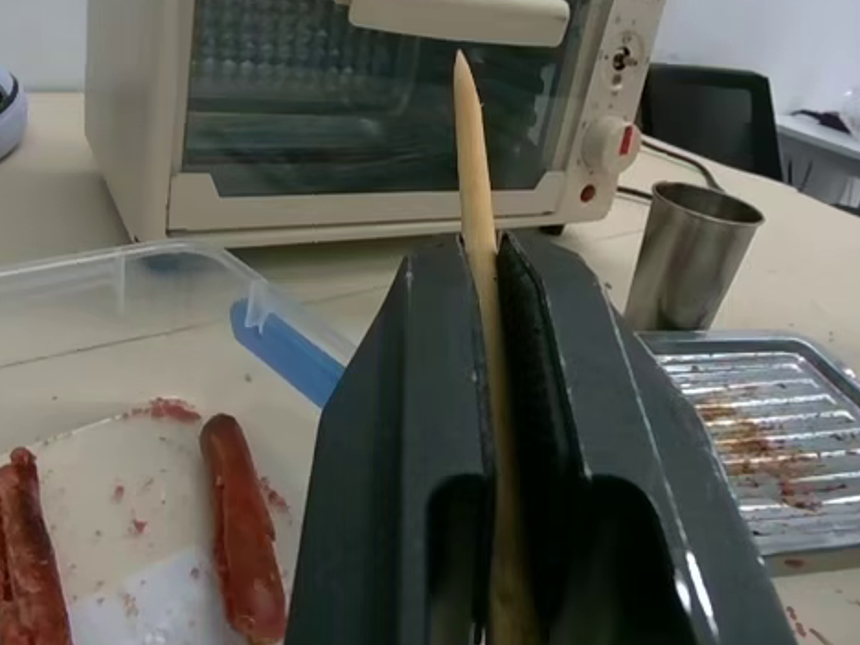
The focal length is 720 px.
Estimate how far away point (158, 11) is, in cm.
31.3
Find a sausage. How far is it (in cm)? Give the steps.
Pixel: (245, 561)
Edge pixels: (216, 534), (272, 526)
Size in the image = sqrt((272 - 216)^2 + (534 - 526)^2) = 57 px
Real size ≈ 1.7 cm
Distance = focal length * real size / size in the image = 720 * 1.7 / 57 = 21.5 cm
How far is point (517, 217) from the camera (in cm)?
47.4
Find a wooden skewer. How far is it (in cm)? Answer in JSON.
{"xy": [511, 601], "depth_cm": 6.5}
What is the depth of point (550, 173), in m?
0.48
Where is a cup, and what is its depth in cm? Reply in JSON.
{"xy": [699, 230], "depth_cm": 38.7}
